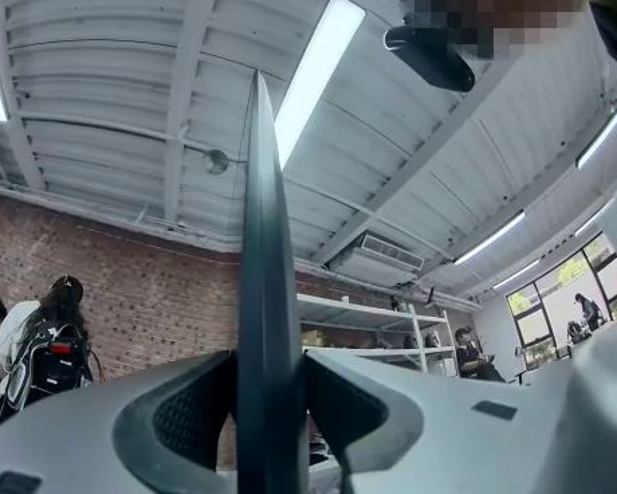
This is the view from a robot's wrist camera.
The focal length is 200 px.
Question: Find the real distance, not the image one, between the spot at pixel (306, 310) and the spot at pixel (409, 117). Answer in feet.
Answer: About 6.6 feet

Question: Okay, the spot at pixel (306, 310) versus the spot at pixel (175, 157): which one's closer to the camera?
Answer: The spot at pixel (175, 157)

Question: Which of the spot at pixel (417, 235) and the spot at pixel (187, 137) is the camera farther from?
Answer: The spot at pixel (417, 235)

